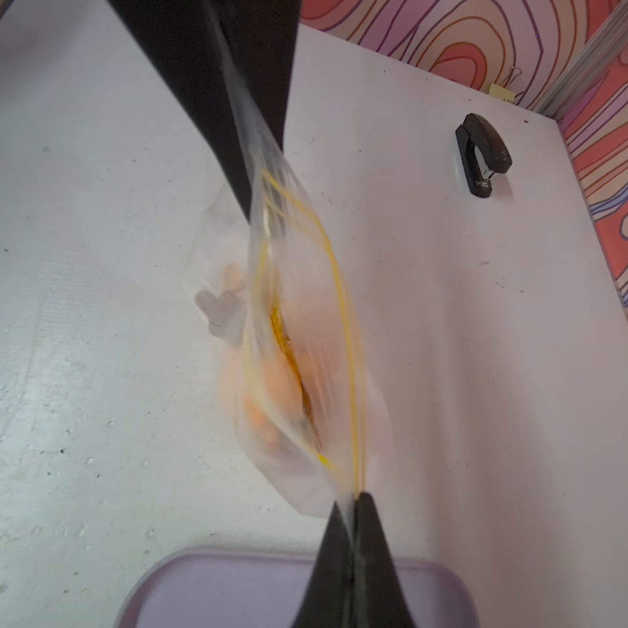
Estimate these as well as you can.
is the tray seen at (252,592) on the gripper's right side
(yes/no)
No.
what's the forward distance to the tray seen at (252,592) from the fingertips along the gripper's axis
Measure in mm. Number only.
58
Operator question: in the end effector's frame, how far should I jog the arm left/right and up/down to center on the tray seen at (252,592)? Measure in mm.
66 to the left / 150 down
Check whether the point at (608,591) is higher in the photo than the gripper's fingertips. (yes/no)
No.
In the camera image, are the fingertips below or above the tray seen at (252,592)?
Above.
